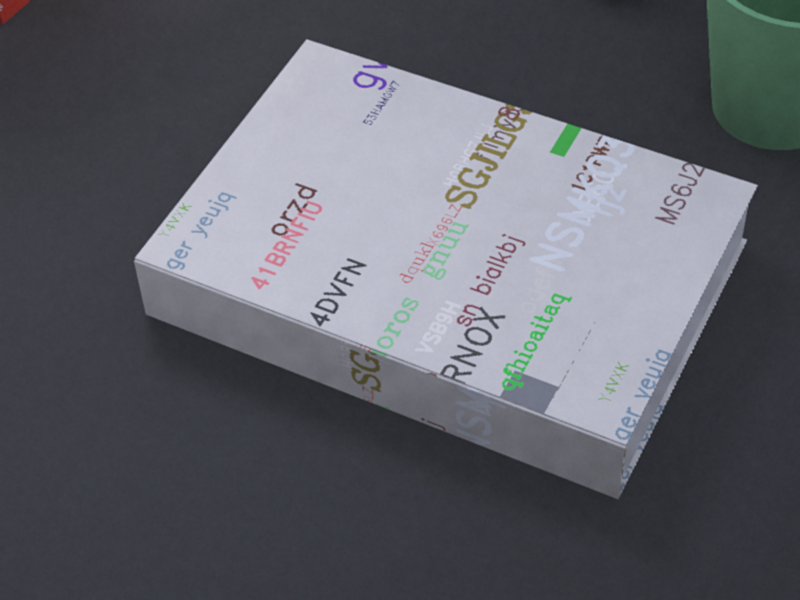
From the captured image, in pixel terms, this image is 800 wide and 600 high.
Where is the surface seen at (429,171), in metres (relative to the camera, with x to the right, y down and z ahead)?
(0.012, -0.053, 0.718)

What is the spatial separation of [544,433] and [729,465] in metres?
0.075

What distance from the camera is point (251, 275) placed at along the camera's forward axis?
2.246 ft

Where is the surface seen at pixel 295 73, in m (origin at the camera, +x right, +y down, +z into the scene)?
(-0.046, -0.099, 0.759)

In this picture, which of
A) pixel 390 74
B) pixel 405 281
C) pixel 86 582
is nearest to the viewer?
pixel 86 582

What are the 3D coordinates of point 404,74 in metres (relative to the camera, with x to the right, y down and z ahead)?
(0.002, -0.099, 0.756)

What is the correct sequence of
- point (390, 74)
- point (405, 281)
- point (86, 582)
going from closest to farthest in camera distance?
point (86, 582) < point (405, 281) < point (390, 74)

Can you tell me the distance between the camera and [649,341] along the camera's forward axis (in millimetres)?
658

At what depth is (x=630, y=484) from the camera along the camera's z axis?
25.90 inches

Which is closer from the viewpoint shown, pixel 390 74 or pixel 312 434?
pixel 312 434

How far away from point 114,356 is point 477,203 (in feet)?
0.527

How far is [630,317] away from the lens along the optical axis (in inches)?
26.20

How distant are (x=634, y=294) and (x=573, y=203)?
0.053m

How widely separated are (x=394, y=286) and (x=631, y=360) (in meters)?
0.098

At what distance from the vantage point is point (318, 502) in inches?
25.86

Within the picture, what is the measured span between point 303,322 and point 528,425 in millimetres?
96

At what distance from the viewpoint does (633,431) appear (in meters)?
0.645

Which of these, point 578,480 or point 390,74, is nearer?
point 578,480

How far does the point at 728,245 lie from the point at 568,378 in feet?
0.343

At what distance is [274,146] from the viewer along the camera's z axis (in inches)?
28.75

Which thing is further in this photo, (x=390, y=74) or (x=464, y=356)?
(x=390, y=74)

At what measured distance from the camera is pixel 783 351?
0.697 meters

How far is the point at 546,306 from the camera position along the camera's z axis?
670 mm
